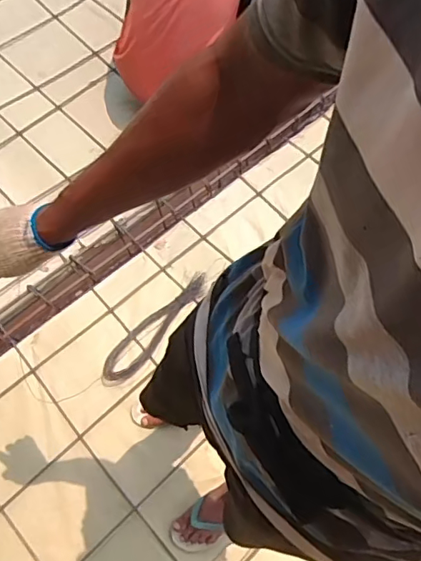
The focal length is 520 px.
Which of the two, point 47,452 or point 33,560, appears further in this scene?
point 47,452

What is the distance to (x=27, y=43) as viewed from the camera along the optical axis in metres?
1.83

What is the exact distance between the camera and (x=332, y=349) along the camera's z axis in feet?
1.01

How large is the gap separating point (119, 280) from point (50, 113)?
69.0cm

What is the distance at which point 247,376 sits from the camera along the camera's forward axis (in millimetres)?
468

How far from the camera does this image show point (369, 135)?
0.25 metres

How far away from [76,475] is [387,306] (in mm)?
1225

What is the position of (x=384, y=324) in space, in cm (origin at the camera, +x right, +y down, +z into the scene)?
(8.5, 2.3, 26.3)

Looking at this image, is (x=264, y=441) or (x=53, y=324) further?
(x=53, y=324)

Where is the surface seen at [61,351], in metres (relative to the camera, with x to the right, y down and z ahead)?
(-0.426, 0.205, 1.426)

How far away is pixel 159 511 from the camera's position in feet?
4.22

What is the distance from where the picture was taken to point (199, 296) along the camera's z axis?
61.54 inches

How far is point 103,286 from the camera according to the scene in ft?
5.05

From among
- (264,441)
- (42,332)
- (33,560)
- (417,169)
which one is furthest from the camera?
(42,332)

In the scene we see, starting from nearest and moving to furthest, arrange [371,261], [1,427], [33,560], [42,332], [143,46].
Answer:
1. [371,261]
2. [33,560]
3. [1,427]
4. [42,332]
5. [143,46]

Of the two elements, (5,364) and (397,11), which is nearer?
(397,11)

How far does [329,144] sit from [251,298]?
24.8cm

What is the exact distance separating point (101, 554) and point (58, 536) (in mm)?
119

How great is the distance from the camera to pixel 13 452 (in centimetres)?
127.8

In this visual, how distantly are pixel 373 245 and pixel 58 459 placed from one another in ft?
4.07

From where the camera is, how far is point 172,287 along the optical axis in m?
1.58

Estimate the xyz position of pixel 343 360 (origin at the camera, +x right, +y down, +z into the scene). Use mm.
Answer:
(74, 46, 298)

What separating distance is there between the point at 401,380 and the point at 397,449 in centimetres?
5.3
